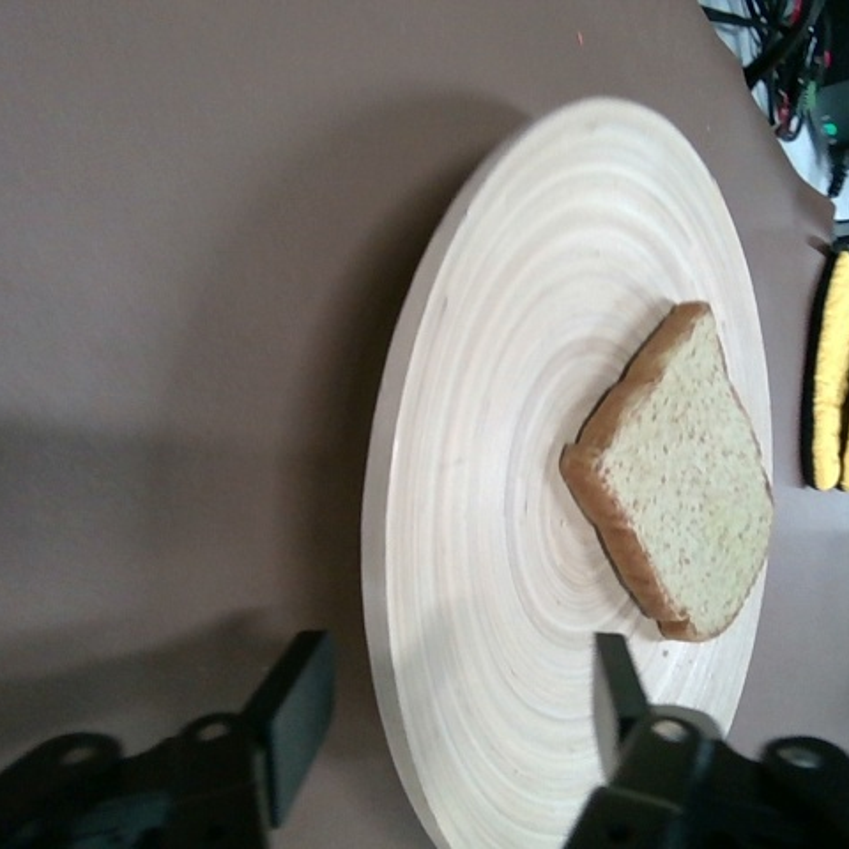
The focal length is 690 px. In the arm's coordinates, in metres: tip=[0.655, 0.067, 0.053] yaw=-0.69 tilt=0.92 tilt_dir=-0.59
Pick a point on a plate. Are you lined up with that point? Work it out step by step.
Plate: at (517, 354)
Where the gripper would land if lowered straight down: (415, 677)
Error right in the image ≈ 0.073 m
Error up in the image ≈ 0.089 m
Image right, in the arm's axes = (cos(yaw), sin(yaw)) = (cos(-0.69), sin(-0.69)) = (0.771, -0.637)
Image up, in the arm's axes = (-sin(yaw), cos(yaw)) = (0.637, 0.771)
Move = error right · image right + error up · image up = 0.073 · (0.771, -0.637) + 0.089 · (0.637, 0.771) = (0.113, 0.022) m
Target = tip + move = (0.655, 0.067) + (0.113, 0.022) = (0.768, 0.089) m
Length of the move = √(0.113² + 0.022²) = 0.115 m
Lined up (within 0.02 m)? 0.115 ≥ 0.02, so no
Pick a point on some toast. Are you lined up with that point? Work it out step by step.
Toast: at (676, 469)
Where the gripper would land if lowered straight down: (415, 677)
Error right in the image ≈ 0.170 m
Error up in the image ≈ 0.042 m
Image right, in the arm's axes = (cos(yaw), sin(yaw)) = (cos(-0.69), sin(-0.69)) = (0.771, -0.637)
Image up, in the arm's axes = (-sin(yaw), cos(yaw)) = (0.637, 0.771)
Move = error right · image right + error up · image up = 0.170 · (0.771, -0.637) + 0.042 · (0.637, 0.771) = (0.158, -0.076) m
Target = tip + move = (0.655, 0.067) + (0.158, -0.076) = (0.813, -0.009) m
Length of the move = √(0.158² + (-0.076)²) = 0.175 m
Lined up (within 0.02 m)? 0.175 ≥ 0.02, so no
